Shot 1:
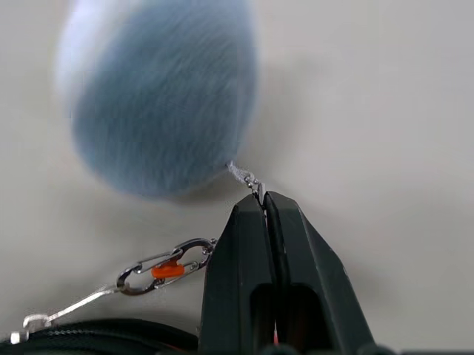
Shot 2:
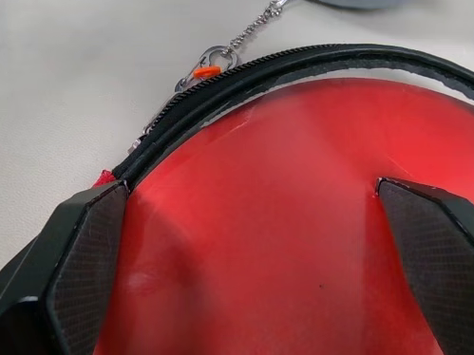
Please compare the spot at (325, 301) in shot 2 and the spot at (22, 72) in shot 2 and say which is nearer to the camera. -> The spot at (325, 301) in shot 2.
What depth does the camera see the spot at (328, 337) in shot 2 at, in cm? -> Roughly 9.1 cm.
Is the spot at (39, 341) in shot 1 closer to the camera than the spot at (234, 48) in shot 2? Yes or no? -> Yes.
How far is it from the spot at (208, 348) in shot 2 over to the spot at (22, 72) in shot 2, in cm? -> Roughly 11.3 cm.
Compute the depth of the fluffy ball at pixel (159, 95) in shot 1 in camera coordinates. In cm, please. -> Roughly 8.1 cm.
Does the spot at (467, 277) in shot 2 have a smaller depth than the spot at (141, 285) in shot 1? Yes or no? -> Yes.
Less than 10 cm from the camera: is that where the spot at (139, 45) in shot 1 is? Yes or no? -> Yes.
